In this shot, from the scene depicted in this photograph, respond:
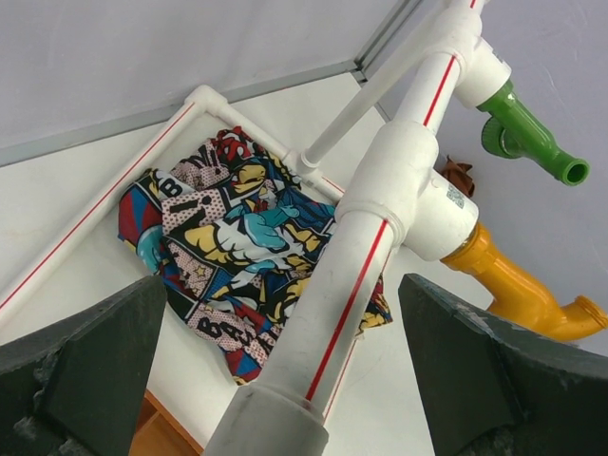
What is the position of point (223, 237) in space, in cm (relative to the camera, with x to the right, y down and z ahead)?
(-10.1, 1.1, 51.1)

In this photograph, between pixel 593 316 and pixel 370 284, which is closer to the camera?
pixel 370 284

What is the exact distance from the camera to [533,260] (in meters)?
0.84

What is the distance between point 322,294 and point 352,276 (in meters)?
0.01

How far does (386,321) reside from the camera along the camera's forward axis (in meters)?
0.58

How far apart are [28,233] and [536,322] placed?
1.718 ft

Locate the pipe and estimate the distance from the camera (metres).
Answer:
[343, 285], 0.156 metres

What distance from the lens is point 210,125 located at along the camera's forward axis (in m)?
0.64

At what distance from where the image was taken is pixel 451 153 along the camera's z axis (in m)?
0.88

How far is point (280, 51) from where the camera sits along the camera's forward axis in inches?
27.81

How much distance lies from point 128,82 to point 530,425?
59.5cm

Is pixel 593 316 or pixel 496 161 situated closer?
pixel 593 316

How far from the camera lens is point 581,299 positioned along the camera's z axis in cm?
23.4

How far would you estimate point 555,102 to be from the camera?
702mm

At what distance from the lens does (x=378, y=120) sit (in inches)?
33.22

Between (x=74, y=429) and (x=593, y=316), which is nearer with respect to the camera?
(x=74, y=429)

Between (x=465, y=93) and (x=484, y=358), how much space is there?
250 mm

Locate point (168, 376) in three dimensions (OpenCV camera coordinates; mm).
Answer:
(-163, 179, 485)
